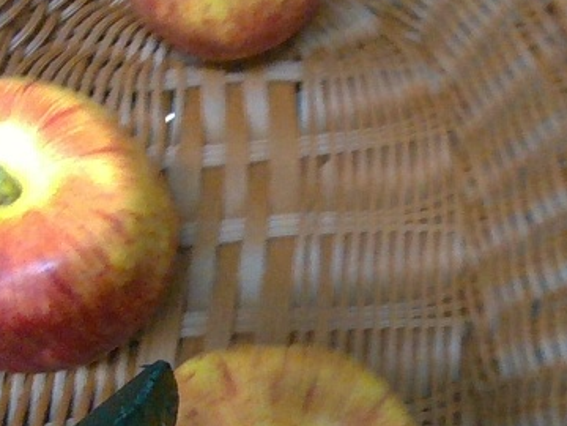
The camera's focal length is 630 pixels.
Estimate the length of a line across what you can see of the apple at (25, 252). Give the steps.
Real span ≈ 6.9 cm
Edges: (25, 79), (25, 369)
Span in pixels = 369 - 79 = 290 px
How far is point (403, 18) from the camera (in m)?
0.246
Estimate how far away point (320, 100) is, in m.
0.231
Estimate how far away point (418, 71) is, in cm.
24.3
